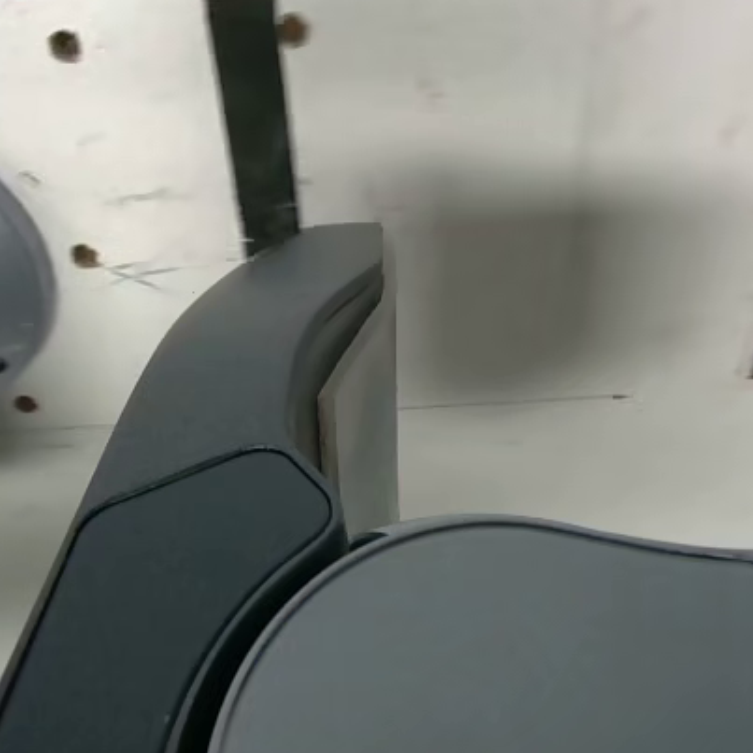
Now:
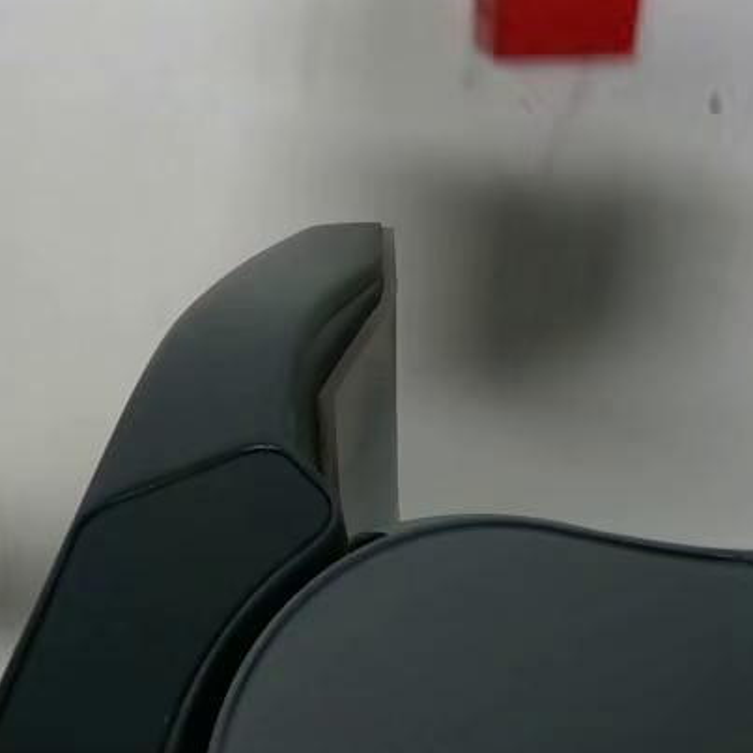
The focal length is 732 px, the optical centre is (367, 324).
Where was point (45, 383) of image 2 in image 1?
out of view
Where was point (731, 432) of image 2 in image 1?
out of view
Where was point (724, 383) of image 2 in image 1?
out of view
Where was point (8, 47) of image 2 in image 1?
out of view
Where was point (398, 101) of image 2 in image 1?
out of view
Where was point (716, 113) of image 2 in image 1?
out of view
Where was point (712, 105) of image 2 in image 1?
out of view
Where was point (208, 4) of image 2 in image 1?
out of view
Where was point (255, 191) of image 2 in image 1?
out of view
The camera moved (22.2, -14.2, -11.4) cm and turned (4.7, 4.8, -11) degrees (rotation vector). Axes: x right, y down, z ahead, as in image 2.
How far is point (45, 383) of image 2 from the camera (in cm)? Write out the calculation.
Same point in image 1: out of view, so can't triangulate
Estimated depth ≈ 29.6 cm
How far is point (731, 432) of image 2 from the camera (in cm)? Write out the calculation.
Same point in image 1: out of view, so can't triangulate
Estimated depth ≈ 32.2 cm
